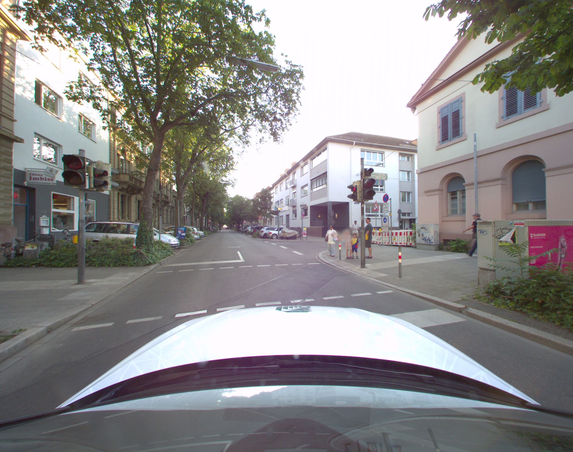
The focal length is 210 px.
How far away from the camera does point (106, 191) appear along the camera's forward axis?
19.5 ft

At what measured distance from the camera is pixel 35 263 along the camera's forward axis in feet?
23.0

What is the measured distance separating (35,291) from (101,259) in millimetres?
2962

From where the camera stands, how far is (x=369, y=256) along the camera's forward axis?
9.62m

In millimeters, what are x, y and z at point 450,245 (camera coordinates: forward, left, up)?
(11024, -8207, -1045)

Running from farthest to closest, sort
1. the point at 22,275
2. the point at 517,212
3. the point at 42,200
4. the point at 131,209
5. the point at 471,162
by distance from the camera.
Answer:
1. the point at 131,209
2. the point at 42,200
3. the point at 471,162
4. the point at 517,212
5. the point at 22,275

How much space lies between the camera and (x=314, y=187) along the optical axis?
27.6 m

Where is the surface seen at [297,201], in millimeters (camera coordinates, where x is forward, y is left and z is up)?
(33074, -1130, 3553)

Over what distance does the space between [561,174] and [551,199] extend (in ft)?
2.89

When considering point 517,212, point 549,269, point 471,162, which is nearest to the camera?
point 549,269

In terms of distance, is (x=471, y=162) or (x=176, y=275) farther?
(x=471, y=162)

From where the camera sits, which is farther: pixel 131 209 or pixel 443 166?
pixel 131 209

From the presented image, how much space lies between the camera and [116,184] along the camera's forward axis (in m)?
6.16

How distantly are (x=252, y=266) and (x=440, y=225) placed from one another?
10192 millimetres

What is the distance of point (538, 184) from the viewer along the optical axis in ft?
26.9

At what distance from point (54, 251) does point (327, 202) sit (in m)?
21.5

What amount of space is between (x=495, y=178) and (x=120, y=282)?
14091 mm

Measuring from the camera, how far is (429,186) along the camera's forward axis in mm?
12025

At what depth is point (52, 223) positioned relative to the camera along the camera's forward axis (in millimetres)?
11771

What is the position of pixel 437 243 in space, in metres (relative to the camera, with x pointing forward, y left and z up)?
(11.29, -7.74, -0.97)

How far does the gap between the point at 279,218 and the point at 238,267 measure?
1468 inches

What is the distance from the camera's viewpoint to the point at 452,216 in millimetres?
11222
